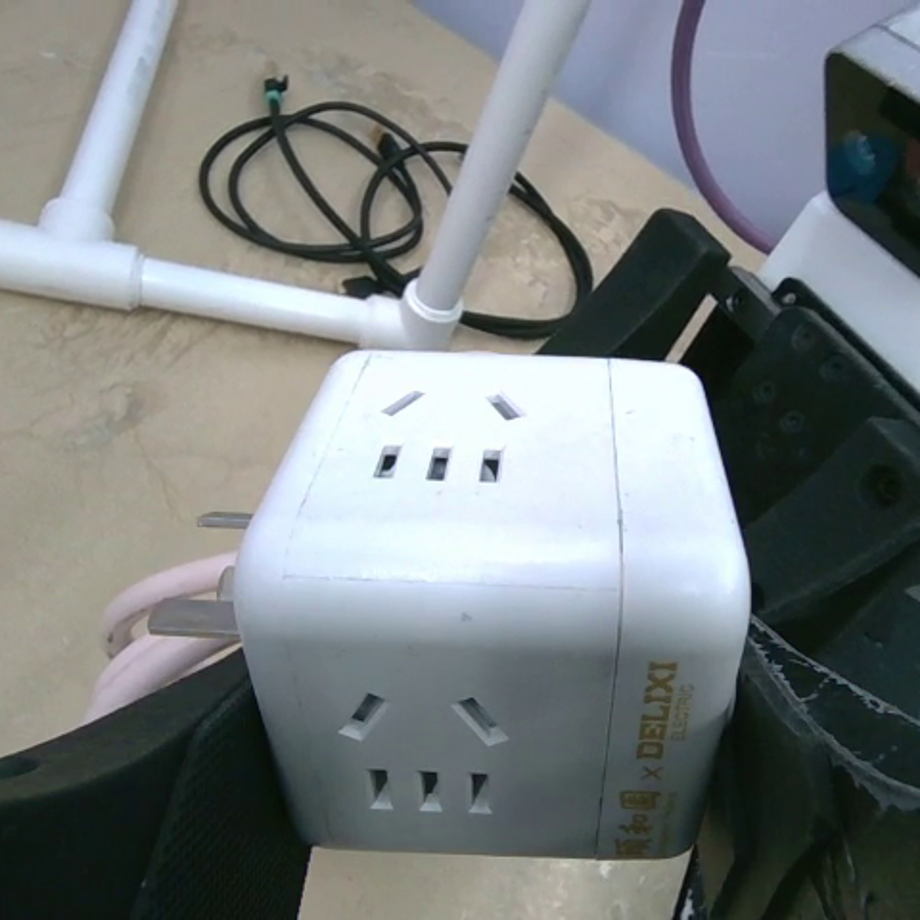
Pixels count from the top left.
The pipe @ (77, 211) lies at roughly 0.417 m from the camera.
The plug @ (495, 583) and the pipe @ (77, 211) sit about 0.433 m from each other.
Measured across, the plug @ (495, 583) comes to 0.056 m.
